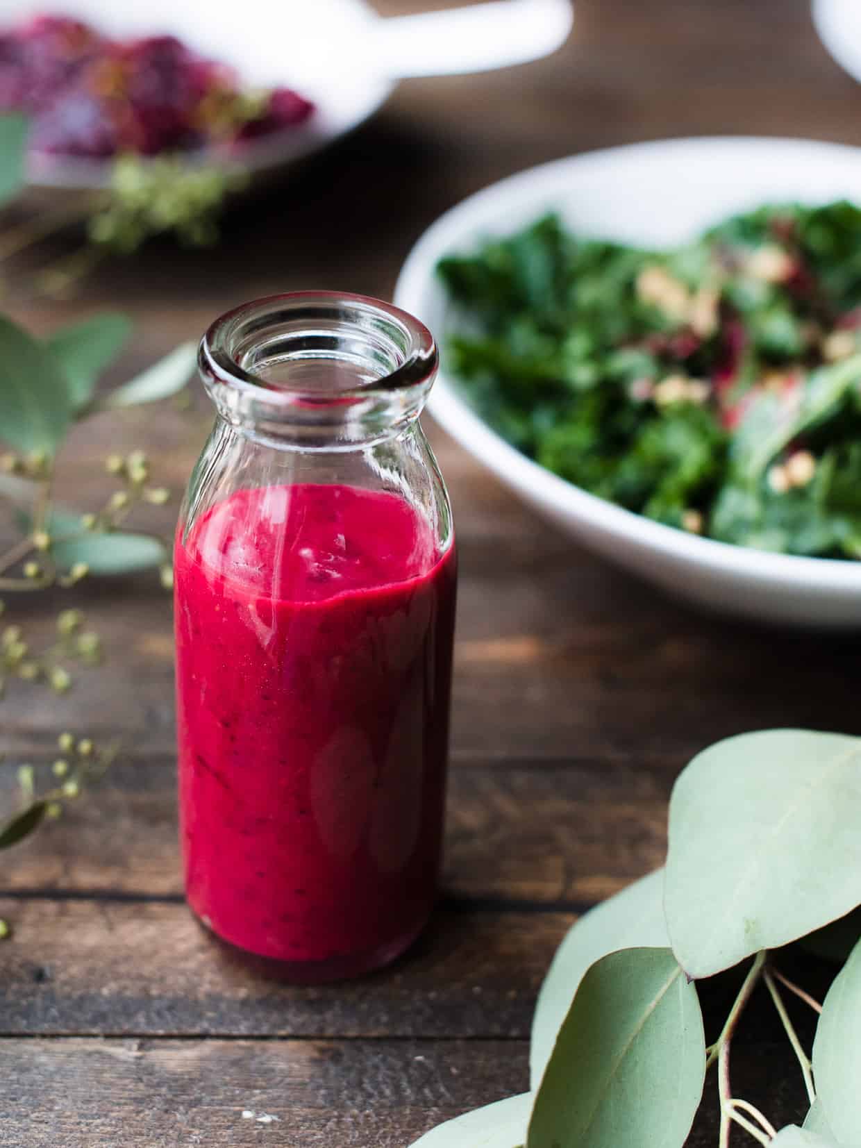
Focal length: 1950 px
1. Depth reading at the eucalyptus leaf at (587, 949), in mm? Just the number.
406
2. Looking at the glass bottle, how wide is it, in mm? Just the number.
53
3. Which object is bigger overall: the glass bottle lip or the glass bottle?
glass bottle
